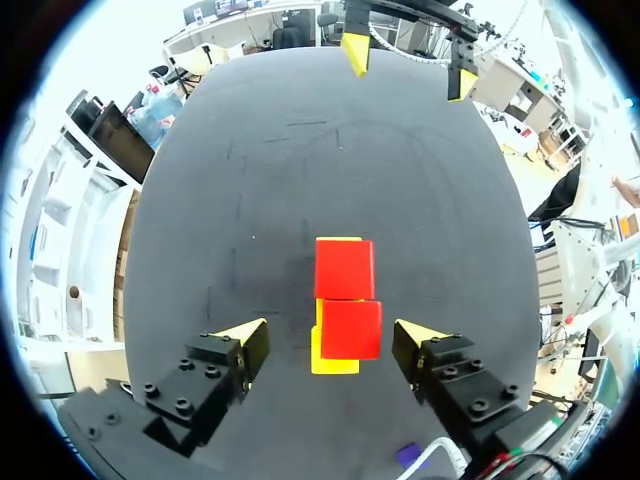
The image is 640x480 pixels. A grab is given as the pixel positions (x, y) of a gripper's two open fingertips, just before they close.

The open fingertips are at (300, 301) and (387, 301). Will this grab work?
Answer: Yes

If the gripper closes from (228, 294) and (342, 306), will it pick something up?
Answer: No

